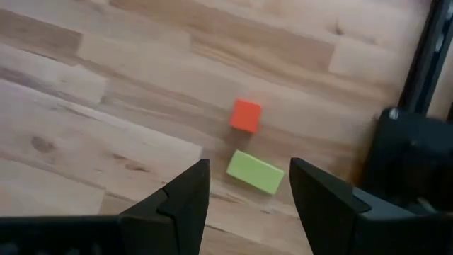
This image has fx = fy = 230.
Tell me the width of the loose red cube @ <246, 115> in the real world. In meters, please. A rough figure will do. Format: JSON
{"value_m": 0.03}
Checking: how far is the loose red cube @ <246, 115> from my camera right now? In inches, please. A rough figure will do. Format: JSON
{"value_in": 10}
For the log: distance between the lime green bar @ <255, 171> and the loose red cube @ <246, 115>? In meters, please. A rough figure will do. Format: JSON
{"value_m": 0.06}
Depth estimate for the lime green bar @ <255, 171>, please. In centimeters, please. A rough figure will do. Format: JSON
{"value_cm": 26}
